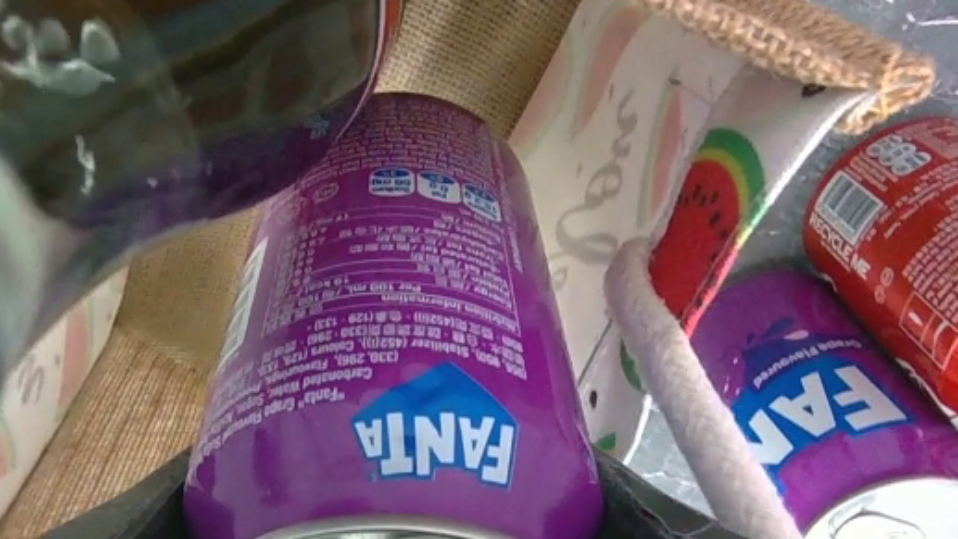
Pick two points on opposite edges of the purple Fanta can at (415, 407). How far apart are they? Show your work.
Real size ≈ 5.7 cm
Endpoints: (219, 370), (585, 440)
Size in pixels = sqrt((585 - 219)^2 + (440 - 370)^2) = 373 px
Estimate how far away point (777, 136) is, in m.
0.114
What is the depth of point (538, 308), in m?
0.119
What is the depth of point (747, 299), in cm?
27.1
